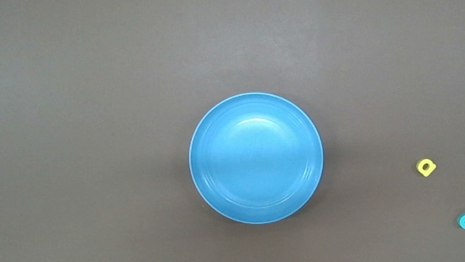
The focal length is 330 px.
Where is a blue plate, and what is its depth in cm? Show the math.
Position in the image: (256, 151)
Opposite edges: (189, 158), (322, 158)
Size in pixels = 322 - 189 = 133 px
True size: about 19.6 cm
Distance = focal length * true size / size in pixels = 330 * 19.6 / 133 = 48.6 cm
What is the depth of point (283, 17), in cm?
47.1
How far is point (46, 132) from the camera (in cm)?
49.1
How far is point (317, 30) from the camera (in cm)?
47.5
